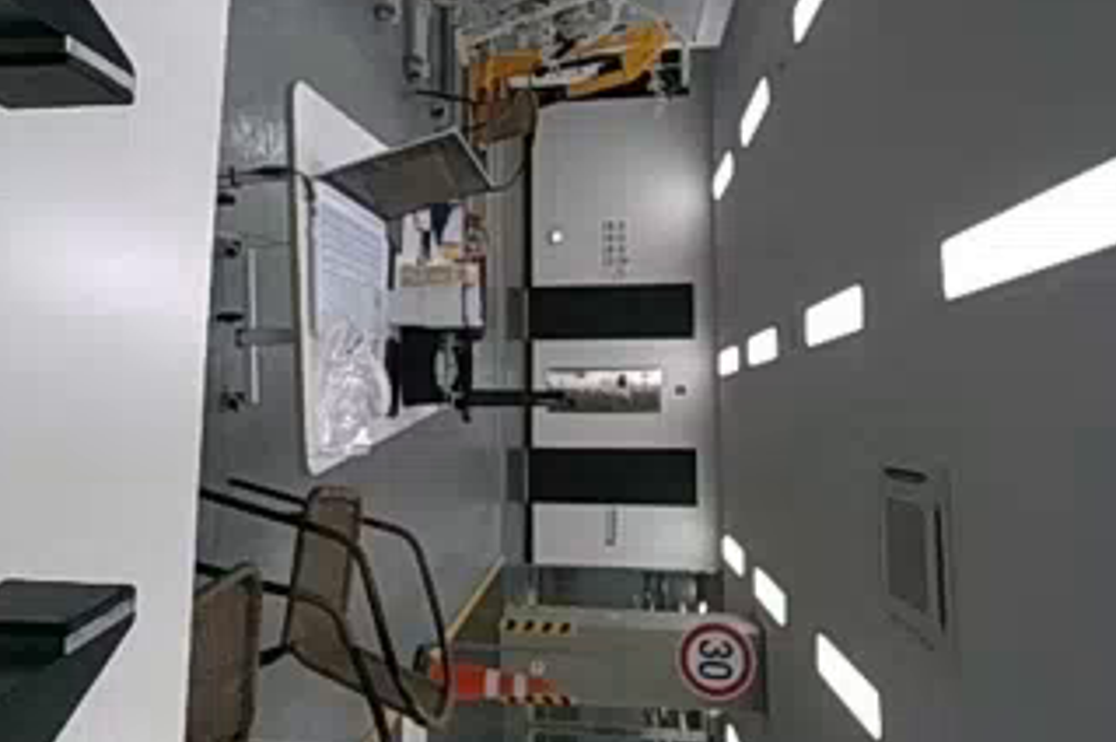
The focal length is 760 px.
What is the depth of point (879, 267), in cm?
430.7
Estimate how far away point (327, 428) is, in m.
1.20
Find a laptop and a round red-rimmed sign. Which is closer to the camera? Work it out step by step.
Laptop: pixel (425, 176), depth ≈ 126.8 cm
Round red-rimmed sign: pixel (715, 649), depth ≈ 443.0 cm
Compare the depths: 126.8 < 443.0
Closer: laptop
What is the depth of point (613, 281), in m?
9.96
